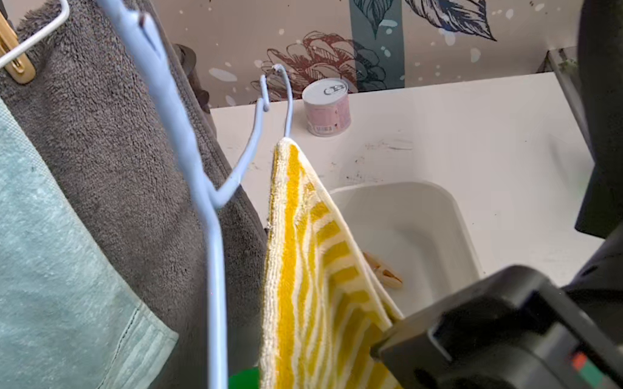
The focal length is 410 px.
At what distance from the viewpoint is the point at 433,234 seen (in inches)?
21.08

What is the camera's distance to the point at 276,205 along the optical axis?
0.444 feet

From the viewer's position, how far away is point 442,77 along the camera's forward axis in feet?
2.759

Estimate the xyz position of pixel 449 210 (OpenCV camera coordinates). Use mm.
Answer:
(143, 17, 501)

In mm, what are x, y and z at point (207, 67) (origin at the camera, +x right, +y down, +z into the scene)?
(-231, -263, 873)

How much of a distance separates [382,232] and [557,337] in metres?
0.466

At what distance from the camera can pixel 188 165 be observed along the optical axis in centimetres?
8.7

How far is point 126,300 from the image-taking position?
0.937 feet

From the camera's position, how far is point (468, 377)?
96 millimetres

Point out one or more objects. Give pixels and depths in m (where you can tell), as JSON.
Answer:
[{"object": "loose wooden clothespin", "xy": [383, 276]}, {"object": "white tub", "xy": [431, 213], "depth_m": 0.534}, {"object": "blue hanger", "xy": [214, 283]}]

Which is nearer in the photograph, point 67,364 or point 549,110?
point 67,364

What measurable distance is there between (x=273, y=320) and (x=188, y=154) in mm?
59

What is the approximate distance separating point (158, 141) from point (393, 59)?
635 mm

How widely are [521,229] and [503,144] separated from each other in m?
0.151

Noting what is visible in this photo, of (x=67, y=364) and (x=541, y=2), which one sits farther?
(x=541, y=2)

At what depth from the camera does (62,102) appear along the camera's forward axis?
0.218m

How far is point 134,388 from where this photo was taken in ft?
1.058

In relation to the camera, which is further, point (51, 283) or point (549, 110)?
point (549, 110)
